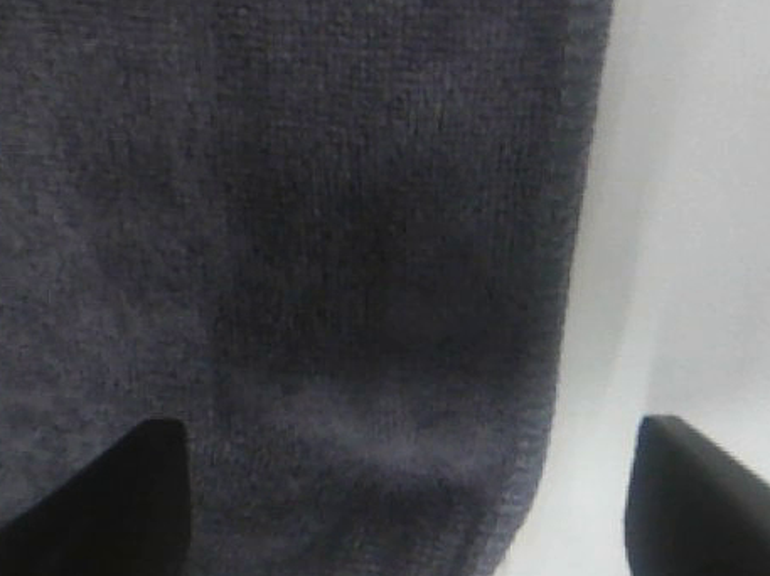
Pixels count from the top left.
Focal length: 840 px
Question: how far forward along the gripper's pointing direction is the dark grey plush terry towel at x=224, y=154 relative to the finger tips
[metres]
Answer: 0.027 m.

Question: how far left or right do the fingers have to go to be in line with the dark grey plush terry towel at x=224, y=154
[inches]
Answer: Left 1.1 in.

